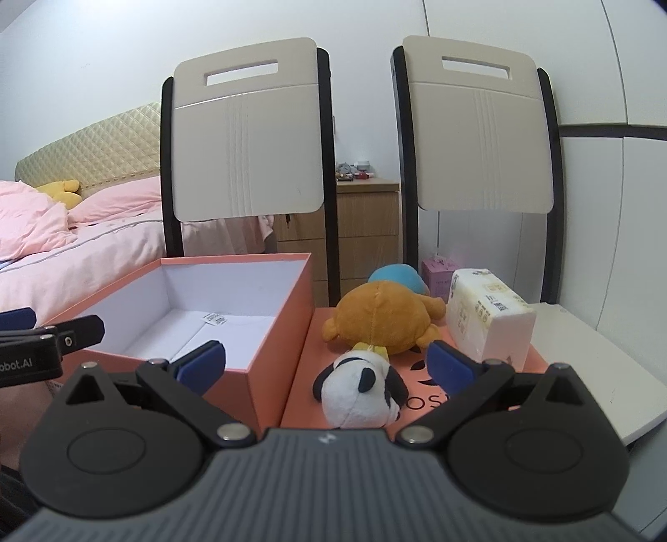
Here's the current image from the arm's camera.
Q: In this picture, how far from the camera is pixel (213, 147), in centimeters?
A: 50.4 centimeters
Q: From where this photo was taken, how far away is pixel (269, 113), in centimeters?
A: 48.4 centimeters
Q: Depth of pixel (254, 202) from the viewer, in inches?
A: 20.5 inches
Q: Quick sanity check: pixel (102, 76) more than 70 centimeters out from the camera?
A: yep
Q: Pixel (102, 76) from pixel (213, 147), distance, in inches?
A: 57.1 inches
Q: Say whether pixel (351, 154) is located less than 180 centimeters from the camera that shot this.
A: yep
